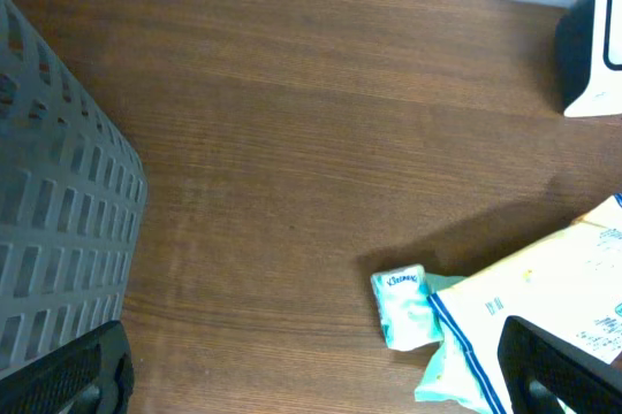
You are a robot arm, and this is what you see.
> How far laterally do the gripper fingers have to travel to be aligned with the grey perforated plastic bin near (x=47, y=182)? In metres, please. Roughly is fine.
Left by 0.15 m.
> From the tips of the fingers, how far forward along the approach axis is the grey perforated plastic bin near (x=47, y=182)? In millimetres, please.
121 mm.
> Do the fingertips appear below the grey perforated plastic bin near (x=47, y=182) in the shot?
Yes.
